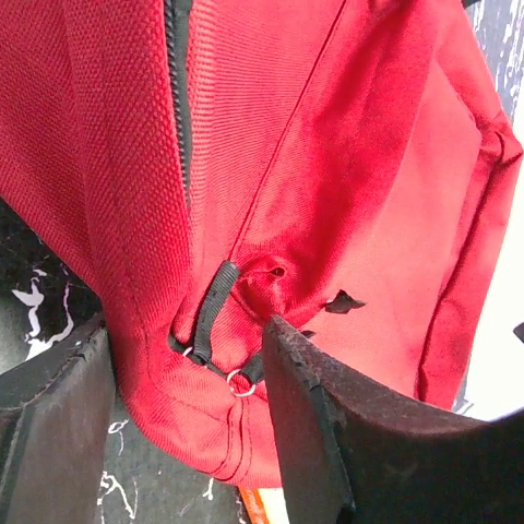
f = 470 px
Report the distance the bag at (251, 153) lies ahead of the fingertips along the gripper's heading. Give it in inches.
Approx. 3.4 inches
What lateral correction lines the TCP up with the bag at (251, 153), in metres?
0.026 metres to the right
